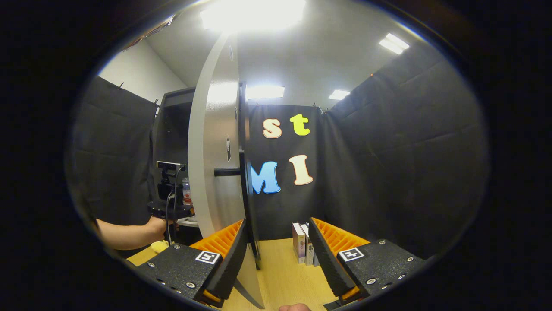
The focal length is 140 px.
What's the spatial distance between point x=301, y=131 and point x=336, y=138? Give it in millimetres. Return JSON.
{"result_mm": 363}
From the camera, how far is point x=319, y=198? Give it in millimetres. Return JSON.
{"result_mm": 1085}
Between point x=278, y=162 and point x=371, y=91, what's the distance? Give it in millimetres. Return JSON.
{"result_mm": 1039}
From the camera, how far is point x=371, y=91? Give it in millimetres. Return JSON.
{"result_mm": 745}
